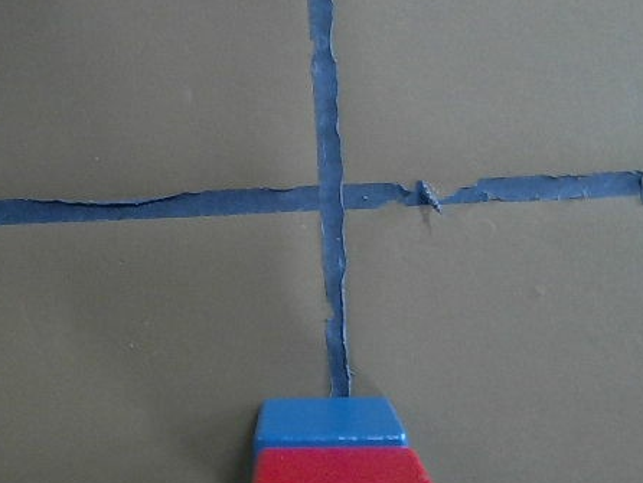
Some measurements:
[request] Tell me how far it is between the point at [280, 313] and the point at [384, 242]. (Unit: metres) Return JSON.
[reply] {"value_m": 0.049}
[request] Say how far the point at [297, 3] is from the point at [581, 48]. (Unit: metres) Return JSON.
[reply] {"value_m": 0.115}
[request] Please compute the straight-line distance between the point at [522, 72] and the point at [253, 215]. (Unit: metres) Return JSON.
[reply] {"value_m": 0.121}
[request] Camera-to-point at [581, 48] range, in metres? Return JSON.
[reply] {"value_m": 0.269}
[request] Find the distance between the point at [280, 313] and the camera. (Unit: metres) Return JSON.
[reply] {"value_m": 0.264}
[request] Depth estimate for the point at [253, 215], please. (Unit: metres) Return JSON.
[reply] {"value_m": 0.263}
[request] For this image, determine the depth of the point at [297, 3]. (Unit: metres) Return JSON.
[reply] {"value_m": 0.263}
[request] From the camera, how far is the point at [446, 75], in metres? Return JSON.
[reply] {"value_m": 0.266}
